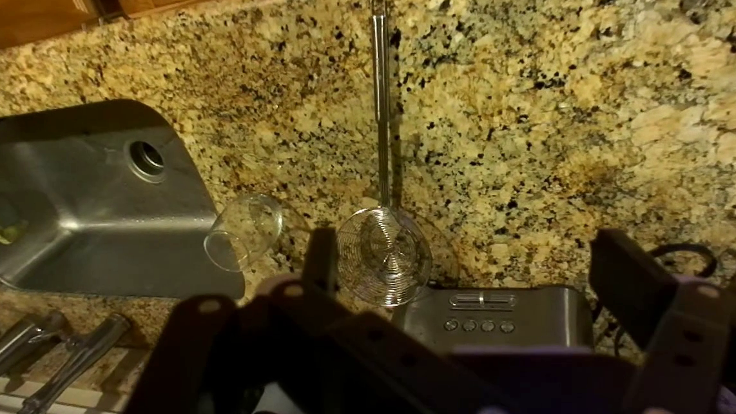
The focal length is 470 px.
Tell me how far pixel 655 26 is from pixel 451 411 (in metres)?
0.494

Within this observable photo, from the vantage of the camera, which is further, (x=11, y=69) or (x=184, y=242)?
(x=184, y=242)

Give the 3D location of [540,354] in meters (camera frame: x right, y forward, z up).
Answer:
(0.034, 0.093, -0.030)

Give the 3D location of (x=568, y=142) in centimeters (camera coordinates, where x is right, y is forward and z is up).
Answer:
(22.5, 52.4, 7.2)

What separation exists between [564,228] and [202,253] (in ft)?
2.543

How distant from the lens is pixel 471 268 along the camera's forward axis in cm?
66.1

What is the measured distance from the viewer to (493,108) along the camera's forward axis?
1.741 feet

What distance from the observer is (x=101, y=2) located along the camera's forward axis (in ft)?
5.436

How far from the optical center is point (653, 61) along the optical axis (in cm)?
45.6

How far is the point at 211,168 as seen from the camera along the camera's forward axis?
0.712 meters

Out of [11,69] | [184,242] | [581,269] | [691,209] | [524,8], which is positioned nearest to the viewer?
[524,8]

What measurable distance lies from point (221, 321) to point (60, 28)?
175.2cm

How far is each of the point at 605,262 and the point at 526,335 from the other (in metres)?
0.450

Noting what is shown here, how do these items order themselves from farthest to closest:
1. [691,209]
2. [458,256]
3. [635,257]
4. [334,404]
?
[458,256] → [691,209] → [635,257] → [334,404]

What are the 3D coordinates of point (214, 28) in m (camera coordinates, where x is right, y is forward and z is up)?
(-0.189, 0.587, 0.219)

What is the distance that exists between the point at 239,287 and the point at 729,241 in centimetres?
76.4

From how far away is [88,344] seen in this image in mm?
960

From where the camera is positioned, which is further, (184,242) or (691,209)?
(184,242)

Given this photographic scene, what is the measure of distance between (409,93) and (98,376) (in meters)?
0.925

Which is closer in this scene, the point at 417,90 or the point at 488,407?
the point at 488,407

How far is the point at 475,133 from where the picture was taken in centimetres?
55.3

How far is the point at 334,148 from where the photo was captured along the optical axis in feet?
2.051

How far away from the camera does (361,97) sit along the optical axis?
22.57 inches
